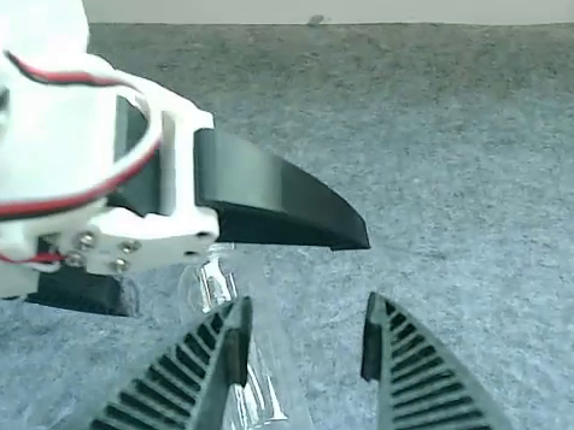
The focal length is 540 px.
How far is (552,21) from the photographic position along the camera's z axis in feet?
1.426

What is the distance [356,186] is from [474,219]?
6.9 cm

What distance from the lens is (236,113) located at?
0.370m

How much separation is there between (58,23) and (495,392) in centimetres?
21.6

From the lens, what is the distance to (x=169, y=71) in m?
0.407

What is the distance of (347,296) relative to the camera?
0.882 ft

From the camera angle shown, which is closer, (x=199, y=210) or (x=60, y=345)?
(x=199, y=210)

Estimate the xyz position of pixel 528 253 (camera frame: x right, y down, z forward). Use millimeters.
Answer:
(127, 20, 284)

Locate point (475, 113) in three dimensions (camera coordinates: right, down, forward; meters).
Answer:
(0.127, -0.068, 0.363)

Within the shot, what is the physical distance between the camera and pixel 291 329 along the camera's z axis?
25.7 centimetres

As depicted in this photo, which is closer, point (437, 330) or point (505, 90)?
point (437, 330)

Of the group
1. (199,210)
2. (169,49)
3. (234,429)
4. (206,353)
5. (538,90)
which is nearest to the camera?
(206,353)

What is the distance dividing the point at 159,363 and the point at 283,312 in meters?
0.168

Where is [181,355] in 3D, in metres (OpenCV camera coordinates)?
(-0.020, 0.026, 0.102)

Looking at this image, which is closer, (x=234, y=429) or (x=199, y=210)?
(x=199, y=210)

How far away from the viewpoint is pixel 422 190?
0.317 metres

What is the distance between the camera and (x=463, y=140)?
34.6 cm

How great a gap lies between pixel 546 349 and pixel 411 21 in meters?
0.294

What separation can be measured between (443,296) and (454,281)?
0.039ft

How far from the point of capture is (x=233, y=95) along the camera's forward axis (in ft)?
1.262

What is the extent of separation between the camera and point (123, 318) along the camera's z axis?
0.264 metres

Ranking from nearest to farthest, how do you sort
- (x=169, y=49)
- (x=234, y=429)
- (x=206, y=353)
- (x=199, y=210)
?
(x=206, y=353)
(x=199, y=210)
(x=234, y=429)
(x=169, y=49)
